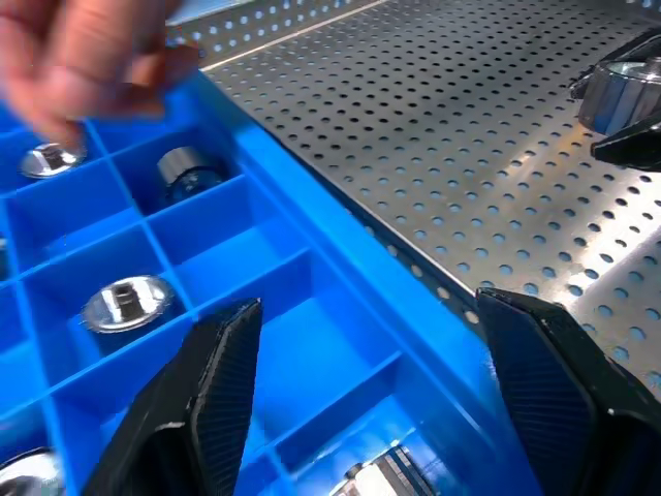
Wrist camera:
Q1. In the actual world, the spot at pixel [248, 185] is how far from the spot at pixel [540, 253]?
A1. 6.2 inches

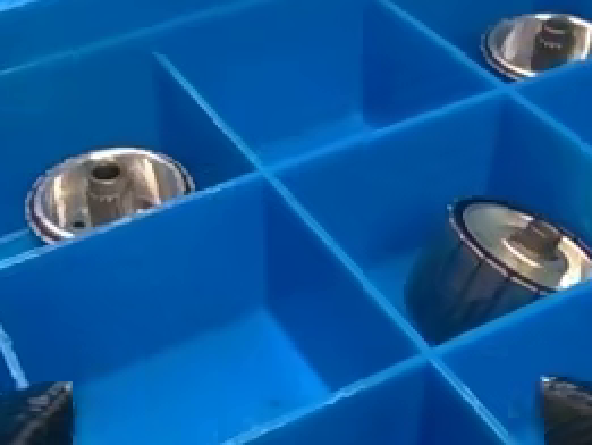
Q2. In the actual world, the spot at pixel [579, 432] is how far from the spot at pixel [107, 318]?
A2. 4.1 inches

